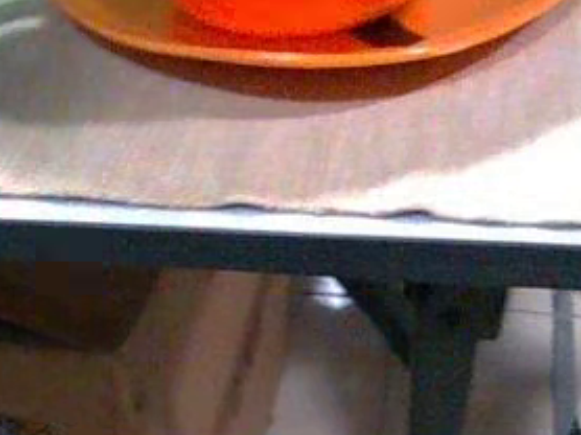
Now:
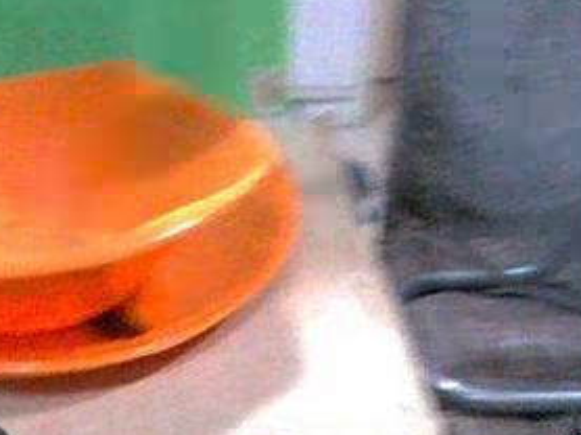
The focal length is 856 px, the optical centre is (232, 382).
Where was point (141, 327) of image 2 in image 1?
[416, 33]
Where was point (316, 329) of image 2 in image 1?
out of view
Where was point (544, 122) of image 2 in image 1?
out of view
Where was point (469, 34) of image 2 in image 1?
out of view
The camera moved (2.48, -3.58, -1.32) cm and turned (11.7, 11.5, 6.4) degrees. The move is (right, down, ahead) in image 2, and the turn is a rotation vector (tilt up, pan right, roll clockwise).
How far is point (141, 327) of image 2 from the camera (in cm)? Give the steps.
Match in image 1: (416, 33)
Lens distortion: small
Corrected for the turn = (416, 33) rotated by (-11.7, -11.5, -6.4) degrees = (208, 221)
Shift in y = 221 - 327 = -106 px
Pixels from centre = 221 - 382 = -161 px
Depth = (focal length × move down - pixels from centre × move ahead) / shift = (856 × (-3.58) - (-161) × (-1.32)) / (-106) = (-3064.48 - 212.52) / (-106) = -3277 / (-106) = 30.9 cm
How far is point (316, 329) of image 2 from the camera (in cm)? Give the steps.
Match in image 1: out of view, so can't triangulate
Depth ≈ 32.5 cm
